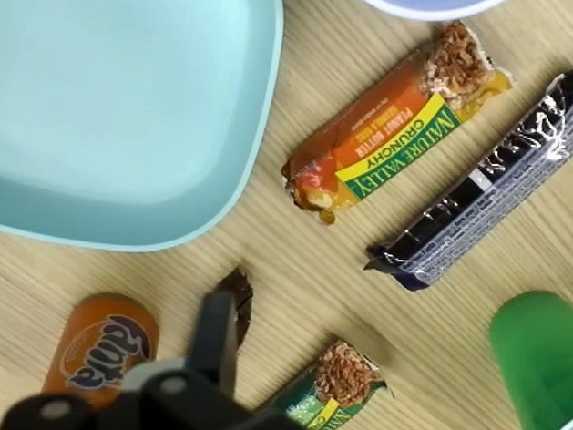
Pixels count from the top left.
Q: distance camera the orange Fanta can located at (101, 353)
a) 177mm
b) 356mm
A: b
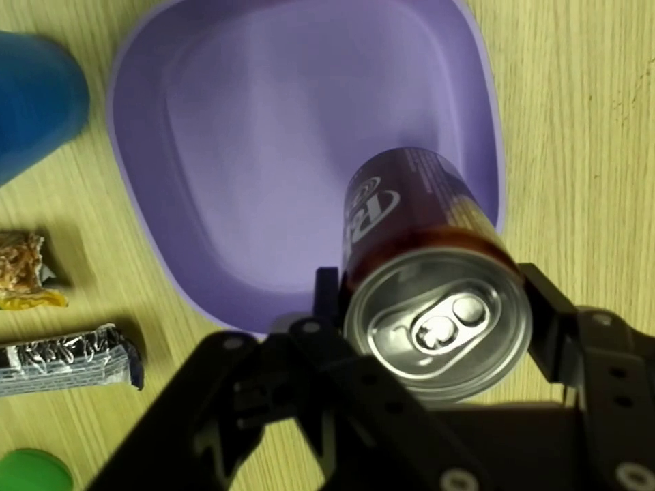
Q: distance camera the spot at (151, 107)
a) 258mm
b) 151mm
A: a
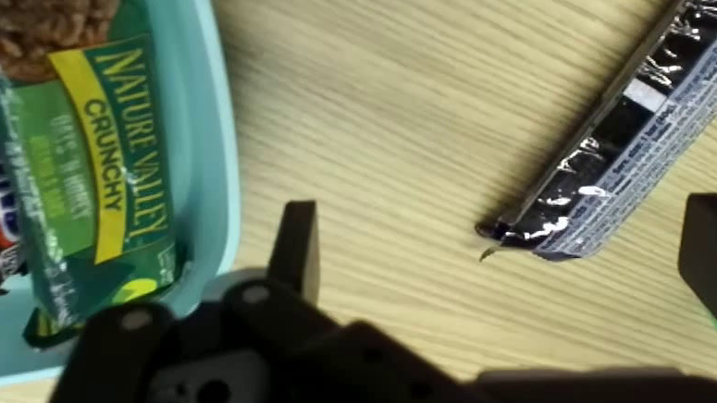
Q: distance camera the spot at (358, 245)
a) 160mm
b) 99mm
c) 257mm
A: c
